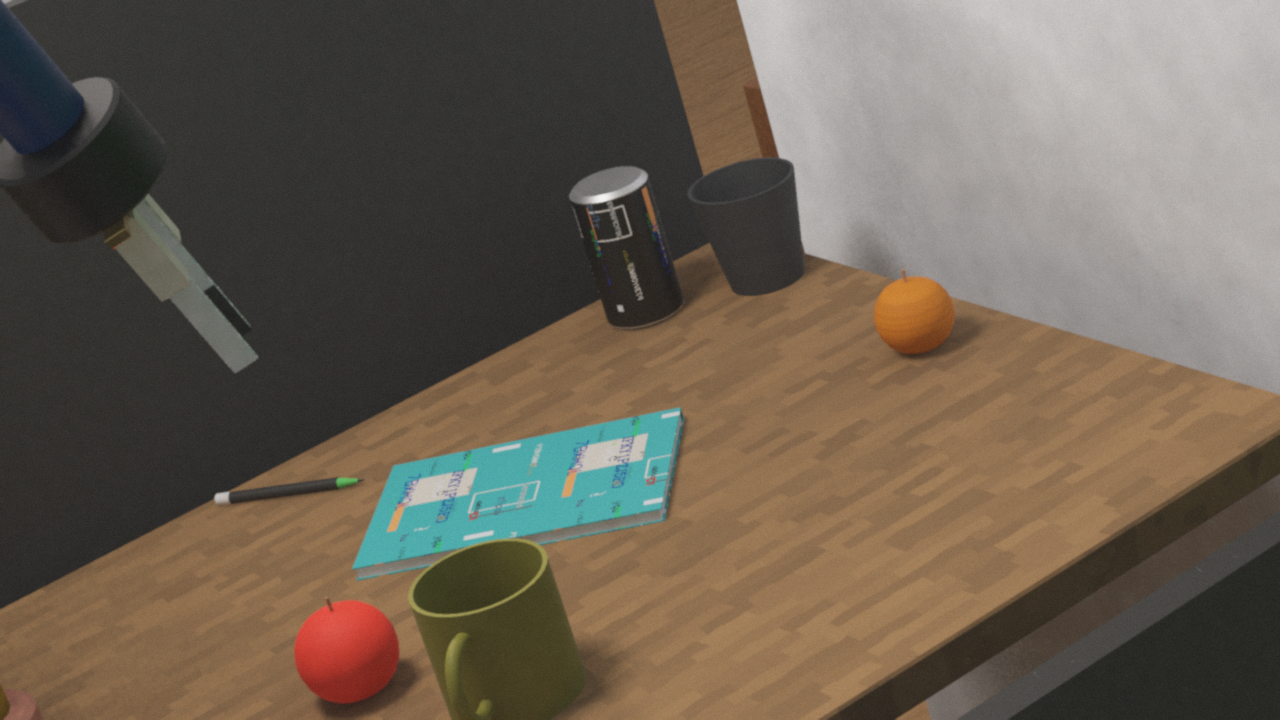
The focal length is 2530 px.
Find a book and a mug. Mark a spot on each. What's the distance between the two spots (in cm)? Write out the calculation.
Book: at (524, 492), depth ≈ 183.8 cm
Mug: at (502, 639), depth ≈ 153.7 cm
Difference across the image ≈ 7.4 cm
Depth difference = 183.8 − 153.7 = 30.1 cm
Straight-line distance = √(difference across the image² + depth difference²) = √(7.4² + 30.1²) = 31.0 cm
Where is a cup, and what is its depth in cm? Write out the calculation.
Position in the image: (752, 223)
Edges: (705, 232), (799, 222)
Size in pixels = √((799 − 705)² + (232 − 222)²) = 95 px
True size ≈ 7.7 cm
Distance from the camera = focal length × true size / size in pixels = 2530 × 7.7 / 95 = 205.1 cm
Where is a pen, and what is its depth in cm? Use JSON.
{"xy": [284, 490], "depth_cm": 196.5}
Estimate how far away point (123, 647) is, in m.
1.814
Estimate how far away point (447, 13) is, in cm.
207.3
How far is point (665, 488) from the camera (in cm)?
179.4
